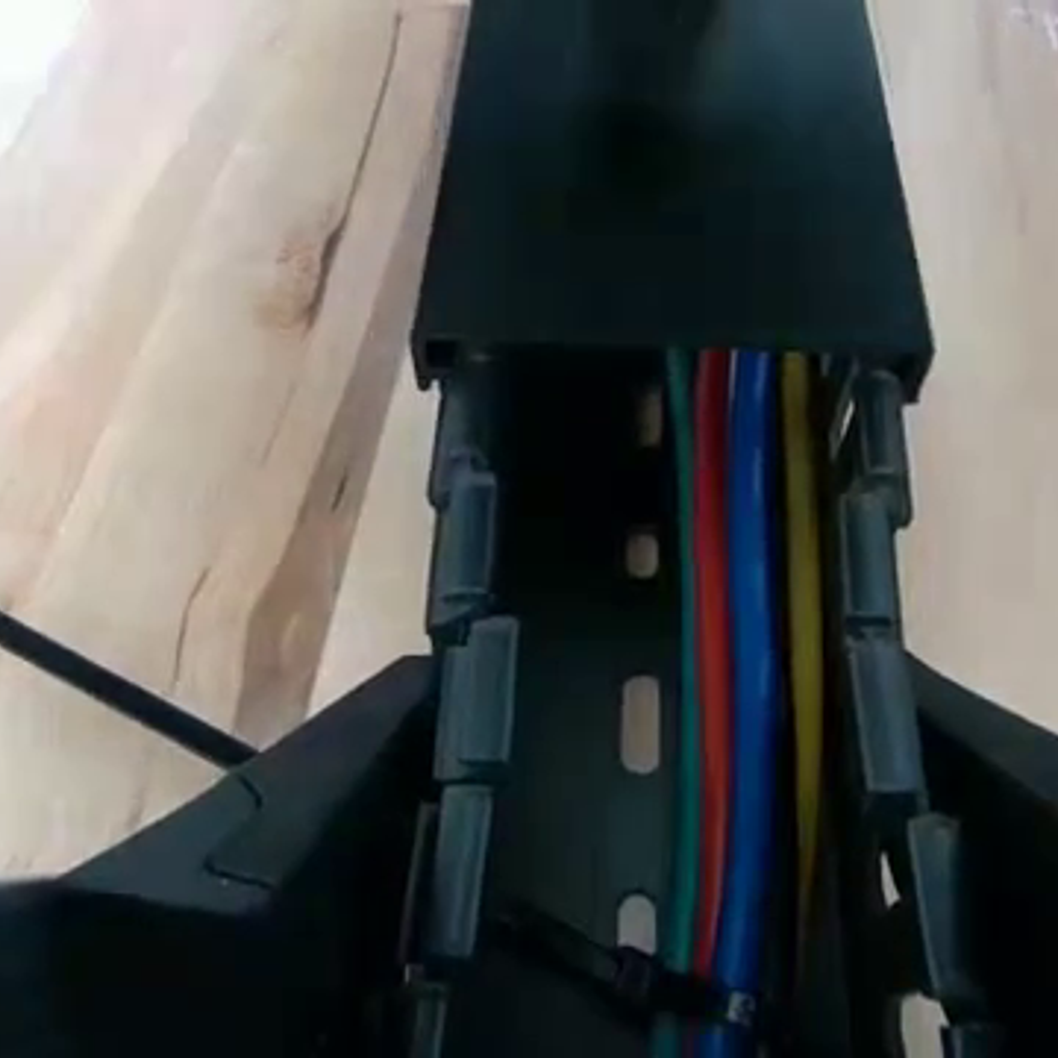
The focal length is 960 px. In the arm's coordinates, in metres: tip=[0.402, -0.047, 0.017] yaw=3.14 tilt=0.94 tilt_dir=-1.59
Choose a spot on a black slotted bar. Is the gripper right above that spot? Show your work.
Black slotted bar: at (580, 653)
Going straight down, the gripper lands at: (660, 705)
Gap right in the picture ≈ -0.009 m
Gap up in the picture ≈ 0.001 m
Picture right, in the arm's axes = (cos(yaw), sin(yaw)) = (cos(3.14), sin(3.14)) = (-1.000, 0.002)
Picture up, in the arm's axes = (-sin(yaw), cos(yaw)) = (-0.002, -1.000)
Move = gap right · picture right + gap up · picture up = -0.009 · (-1.000, 0.002) + 0.001 · (-0.002, -1.000) = (0.009, -0.001) m
Target = tip + move = (0.402, -0.047) + (0.009, -0.001) = (0.411, -0.048) m
Distance to move = √(0.009² + (-0.001)²) = 0.009 m
Lined up (within 0.02 m)? 0.009 < 0.02, so yes
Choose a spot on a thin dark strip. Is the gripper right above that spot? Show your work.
Thin dark strip: at (595, 956)
Going straight down, the gripper lands at: (660, 705)
Gap right in the picture ≈ -0.008 m
Gap up in the picture ≈ -0.028 m
Picture right, in the arm's axes = (cos(yaw), sin(yaw)) = (cos(3.14), sin(3.14)) = (-1.000, 0.002)
Picture up, in the arm's axes = (-sin(yaw), cos(yaw)) = (-0.002, -1.000)
Move = gap right · picture right + gap up · picture up = -0.008 · (-1.000, 0.002) + (-0.028) · (-0.002, -1.000) = (0.008, 0.028) m
Target = tip + move = (0.402, -0.047) + (0.008, 0.028) = (0.410, -0.019) m
Distance to move = √(0.008² + 0.028²) = 0.029 m
Lined up (within 0.02 m)? 0.029 ≥ 0.02, so no
